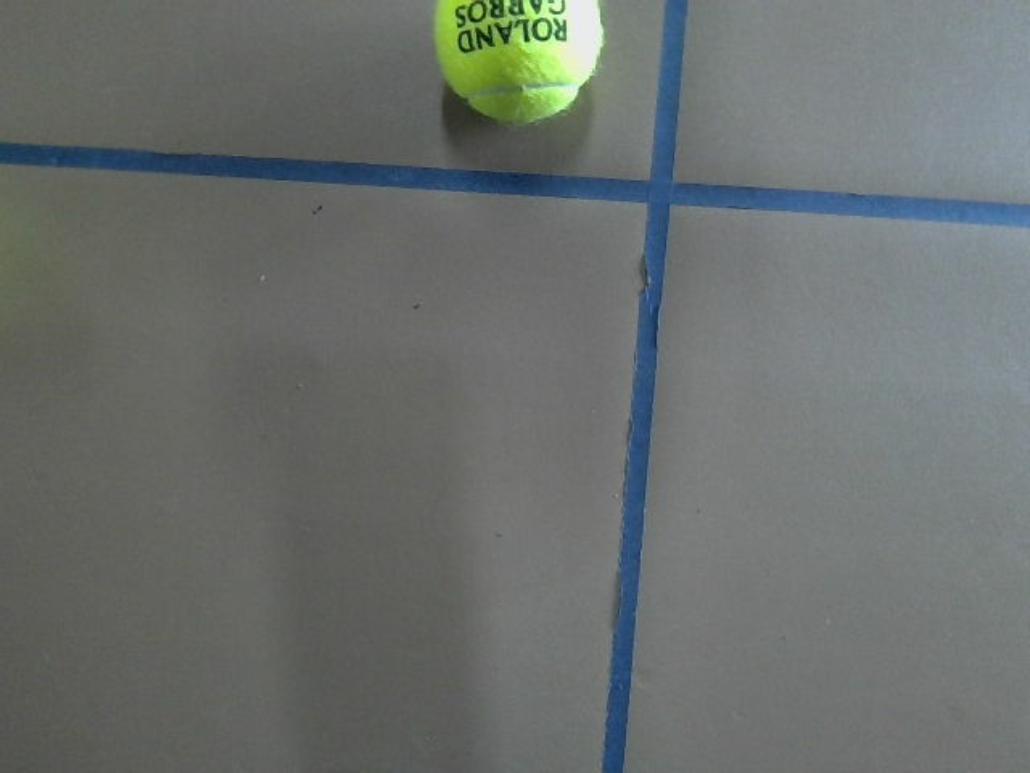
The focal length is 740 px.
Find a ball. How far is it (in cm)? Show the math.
Position in the image: (517, 57)
Edges: (440, 62), (596, 62)
Size in the image = 596 − 440 = 156 px
Physical size ≈ 6.4 cm
Distance from the camera = focal length × physical size ÷ size in the image = 740 × 6.4 ÷ 156 = 30.4 cm
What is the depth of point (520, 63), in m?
0.29
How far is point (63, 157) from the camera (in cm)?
35.7
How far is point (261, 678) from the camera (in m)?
0.37
